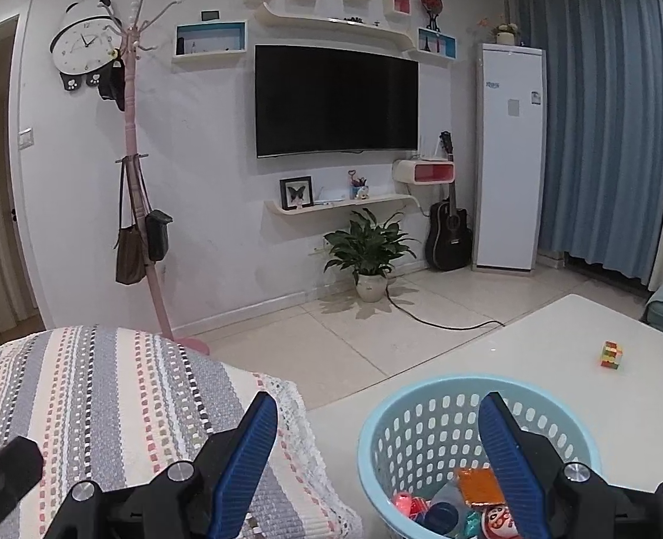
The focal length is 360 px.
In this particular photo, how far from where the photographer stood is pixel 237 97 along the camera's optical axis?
1702mm

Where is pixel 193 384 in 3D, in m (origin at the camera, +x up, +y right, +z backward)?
(-0.105, -0.135, -0.318)

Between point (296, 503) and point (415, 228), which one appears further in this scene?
point (415, 228)

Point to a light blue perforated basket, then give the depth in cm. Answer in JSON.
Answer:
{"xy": [429, 418], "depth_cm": 43.0}

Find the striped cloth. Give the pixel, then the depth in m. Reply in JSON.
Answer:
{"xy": [117, 400], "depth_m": 0.301}

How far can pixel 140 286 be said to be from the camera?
171.7 centimetres

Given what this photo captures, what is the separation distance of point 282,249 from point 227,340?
59.1 centimetres

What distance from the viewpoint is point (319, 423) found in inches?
27.90

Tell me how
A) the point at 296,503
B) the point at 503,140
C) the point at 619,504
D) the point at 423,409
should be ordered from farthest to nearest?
the point at 503,140 → the point at 423,409 → the point at 296,503 → the point at 619,504

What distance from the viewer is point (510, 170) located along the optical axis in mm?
2196

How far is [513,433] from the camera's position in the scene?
0.264 feet

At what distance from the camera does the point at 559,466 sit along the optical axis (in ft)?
0.211

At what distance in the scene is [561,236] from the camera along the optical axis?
232.0 cm

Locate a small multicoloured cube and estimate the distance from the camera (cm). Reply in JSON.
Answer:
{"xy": [612, 354], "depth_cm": 73.5}

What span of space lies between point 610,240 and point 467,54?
172.1 centimetres

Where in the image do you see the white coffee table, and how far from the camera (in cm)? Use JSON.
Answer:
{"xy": [647, 394], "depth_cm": 60.4}

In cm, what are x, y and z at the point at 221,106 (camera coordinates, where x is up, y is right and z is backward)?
(84.2, -58.3, -168.1)

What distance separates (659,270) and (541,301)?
894 millimetres

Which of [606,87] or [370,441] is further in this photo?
[606,87]

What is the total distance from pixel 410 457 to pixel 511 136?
7.636 ft

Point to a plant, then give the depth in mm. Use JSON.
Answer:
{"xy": [370, 253], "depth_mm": 1994}

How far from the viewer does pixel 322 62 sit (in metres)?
1.775
